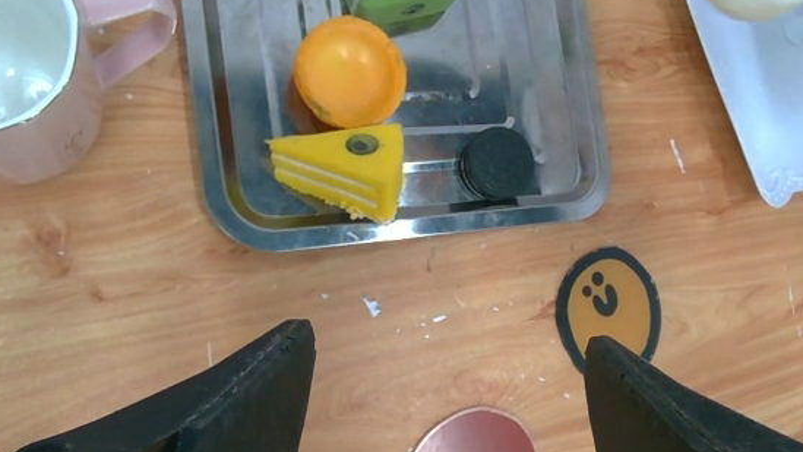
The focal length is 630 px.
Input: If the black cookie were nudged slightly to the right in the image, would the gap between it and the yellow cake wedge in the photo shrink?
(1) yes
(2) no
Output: 2
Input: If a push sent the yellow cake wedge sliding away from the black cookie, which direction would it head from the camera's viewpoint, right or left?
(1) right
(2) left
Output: 2
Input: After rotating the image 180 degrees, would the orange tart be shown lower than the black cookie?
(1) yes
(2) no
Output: 1
